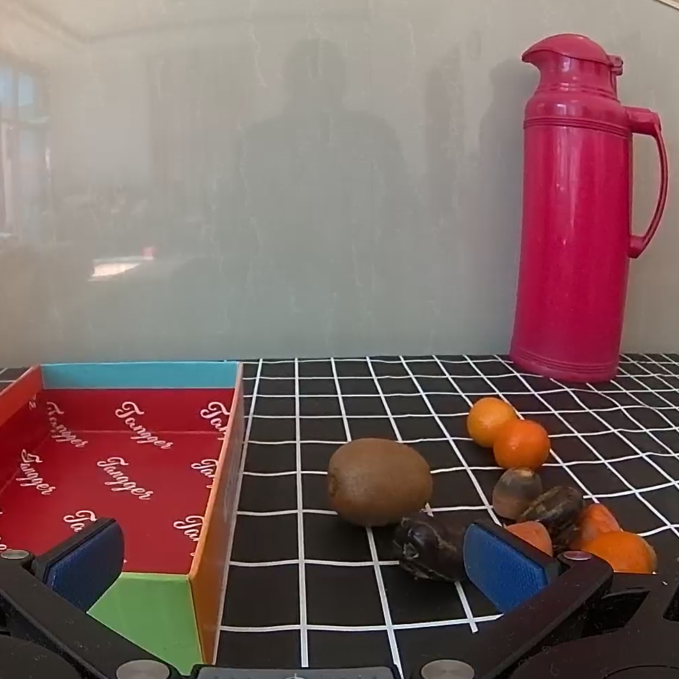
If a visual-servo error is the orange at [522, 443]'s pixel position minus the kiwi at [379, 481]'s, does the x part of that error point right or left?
right
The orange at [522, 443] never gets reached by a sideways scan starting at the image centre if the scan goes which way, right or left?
left
